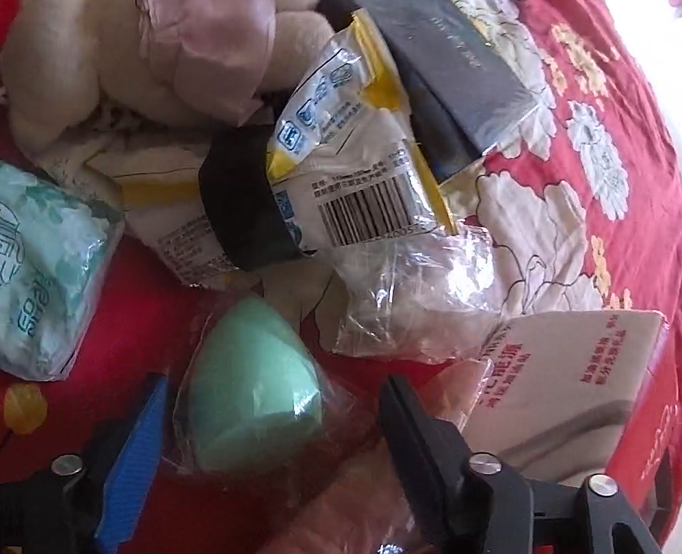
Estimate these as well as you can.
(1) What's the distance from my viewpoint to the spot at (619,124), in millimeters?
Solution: 349 millimeters
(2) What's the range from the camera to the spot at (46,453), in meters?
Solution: 0.099 meters
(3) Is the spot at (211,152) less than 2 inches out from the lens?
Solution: No
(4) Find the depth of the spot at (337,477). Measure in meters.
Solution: 0.113 meters
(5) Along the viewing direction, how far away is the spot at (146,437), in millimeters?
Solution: 88 millimeters
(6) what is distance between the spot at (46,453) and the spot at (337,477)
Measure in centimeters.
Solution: 9.0 centimeters
